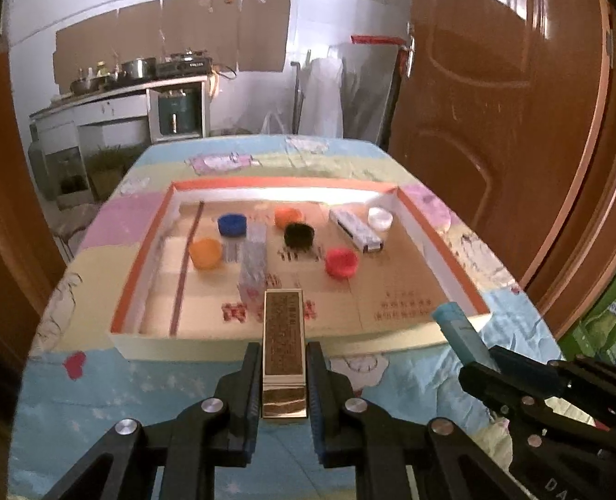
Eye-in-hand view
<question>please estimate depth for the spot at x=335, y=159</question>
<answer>~52.9 cm</answer>
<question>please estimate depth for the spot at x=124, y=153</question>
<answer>~153.9 cm</answer>
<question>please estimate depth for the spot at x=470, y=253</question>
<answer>~33.4 cm</answer>
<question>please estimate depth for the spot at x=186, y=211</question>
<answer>~32.1 cm</answer>
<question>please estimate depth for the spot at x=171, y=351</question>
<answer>~16.3 cm</answer>
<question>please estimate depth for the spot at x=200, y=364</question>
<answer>~17.5 cm</answer>
